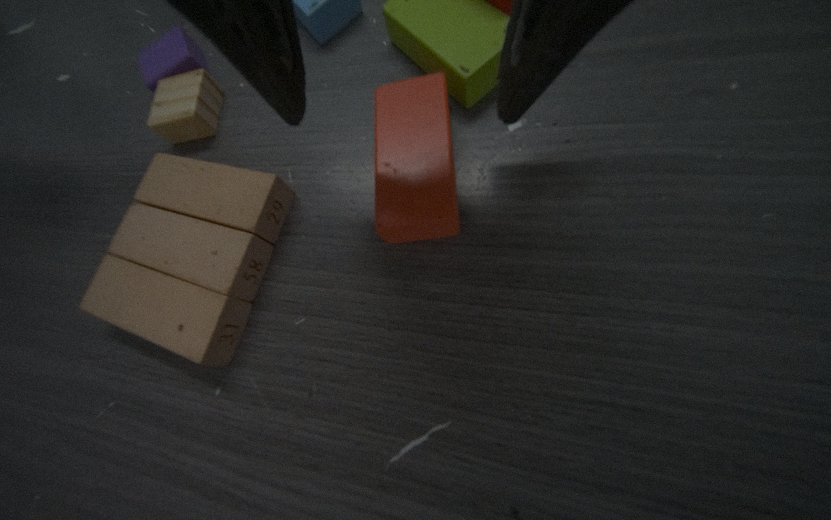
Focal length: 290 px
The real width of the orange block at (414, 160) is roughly 0.03 m.
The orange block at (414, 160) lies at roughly 0.11 m from the camera.
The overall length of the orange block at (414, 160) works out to 0.06 m.
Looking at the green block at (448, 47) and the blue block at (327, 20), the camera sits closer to the green block.
